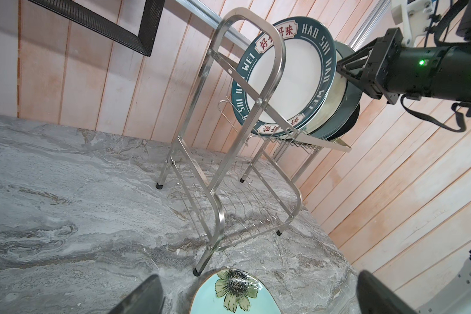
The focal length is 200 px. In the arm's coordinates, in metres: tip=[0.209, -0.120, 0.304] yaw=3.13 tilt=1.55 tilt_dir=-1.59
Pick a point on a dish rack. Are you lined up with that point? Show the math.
Dish rack: pixel (244, 14)
Where the gripper would land if lowered vertically: below the image
Gap right in the image ≈ -0.092 m
Gap up in the image ≈ 0.309 m
Image right, in the arm's axes = (cos(yaw), sin(yaw)) = (cos(3.13), sin(3.13)) = (-1.000, 0.012)
Image up, in the arm's axes = (-sin(yaw), cos(yaw)) = (-0.012, -1.000)
Move = gap right · image right + gap up · image up = -0.092 · (-1.000, 0.012) + 0.309 · (-0.012, -1.000) = (0.088, -0.310) m
Goal = tip + move = (0.209, -0.120) + (0.088, -0.310) = (0.297, -0.430) m
Distance to move = √(0.088² + (-0.310)²) = 0.322 m
Lined up (within 0.02 m)? 0.322 ≥ 0.02, so no
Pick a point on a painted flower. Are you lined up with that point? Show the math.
Painted flower: pixel (236, 289)
Where the gripper would land if lowered vertically: below the image
Gap right in the image ≈ 0.110 m
Gap up in the image ≈ 0.183 m
Image right, in the arm's axes = (cos(yaw), sin(yaw)) = (cos(3.13), sin(3.13)) = (-1.000, 0.012)
Image up, in the arm's axes = (-sin(yaw), cos(yaw)) = (-0.012, -1.000)
Move = gap right · image right + gap up · image up = 0.110 · (-1.000, 0.012) + 0.183 · (-0.012, -1.000) = (-0.112, -0.182) m
Goal = tip + move = (0.209, -0.120) + (-0.112, -0.182) = (0.097, -0.302) m
Distance to move = √((-0.112)² + (-0.182)²) = 0.214 m
Lined up (within 0.02 m)? 0.214 ≥ 0.02, so no
